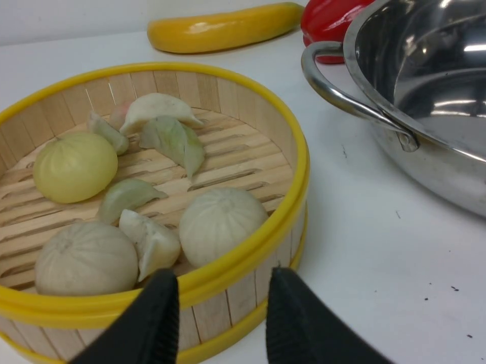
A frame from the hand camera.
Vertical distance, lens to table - 9.4 inches
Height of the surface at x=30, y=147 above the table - 1.1 inches
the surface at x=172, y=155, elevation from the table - 1.3 inches
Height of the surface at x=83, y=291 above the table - 2.1 inches
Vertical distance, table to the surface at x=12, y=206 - 0.9 inches
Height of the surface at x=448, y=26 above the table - 2.0 inches
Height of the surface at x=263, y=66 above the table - 0.0 inches
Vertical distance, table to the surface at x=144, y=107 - 2.2 inches
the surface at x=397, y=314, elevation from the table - 0.0 inches
